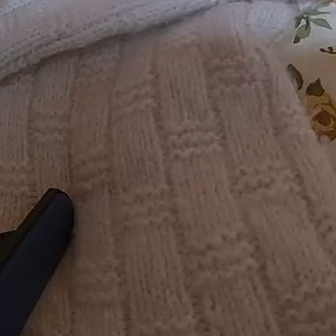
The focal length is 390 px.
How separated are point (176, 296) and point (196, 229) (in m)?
0.018

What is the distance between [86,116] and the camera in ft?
0.404

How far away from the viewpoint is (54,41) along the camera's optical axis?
0.130 meters

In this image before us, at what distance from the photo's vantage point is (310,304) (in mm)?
85

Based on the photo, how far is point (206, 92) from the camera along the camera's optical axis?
0.374 ft

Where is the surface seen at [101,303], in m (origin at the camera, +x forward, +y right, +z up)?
(0.096, -0.018, -0.035)

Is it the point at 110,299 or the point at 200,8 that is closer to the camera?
the point at 110,299

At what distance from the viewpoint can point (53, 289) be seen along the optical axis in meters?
0.099

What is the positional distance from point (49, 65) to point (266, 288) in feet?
0.340

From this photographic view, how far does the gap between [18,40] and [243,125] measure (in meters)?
0.087

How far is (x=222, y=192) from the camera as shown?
102 mm

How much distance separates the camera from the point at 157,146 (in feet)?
0.364

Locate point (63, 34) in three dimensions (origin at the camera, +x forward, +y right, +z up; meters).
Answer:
(0.129, -0.038, 0.045)

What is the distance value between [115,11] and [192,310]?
10.0 cm

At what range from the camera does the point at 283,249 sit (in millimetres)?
92

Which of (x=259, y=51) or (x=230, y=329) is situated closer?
(x=230, y=329)

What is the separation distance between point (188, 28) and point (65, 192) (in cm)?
6.7

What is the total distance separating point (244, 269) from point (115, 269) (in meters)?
0.033

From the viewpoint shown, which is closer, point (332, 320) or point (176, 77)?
point (332, 320)

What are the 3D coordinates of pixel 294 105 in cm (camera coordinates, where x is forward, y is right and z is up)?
(10.8, 3.7, 1.8)

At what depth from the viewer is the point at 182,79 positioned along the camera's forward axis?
117 millimetres
